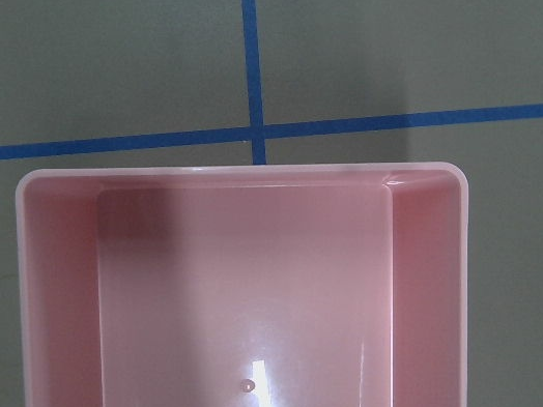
**Quick one: depth of the spot at 221,163 (mm)? Number only.**
361

**So how far away from us is the spot at 478,2 in this picture (mm)? Number only.**
363

**How far is the spot at 530,39 from where the picture was taken (mm)? Number only.**
366

**Estimate the distance that separates the spot at 103,144 and the spot at 175,205. Give it in mm. Number only.**
72

**In this picture, how far from the camera is the spot at 233,324 (mm)? Number only.**
363

**If you stretched a string from the spot at 221,163 straight to the spot at 180,137, how long would it be (mm)? Number only.**
36

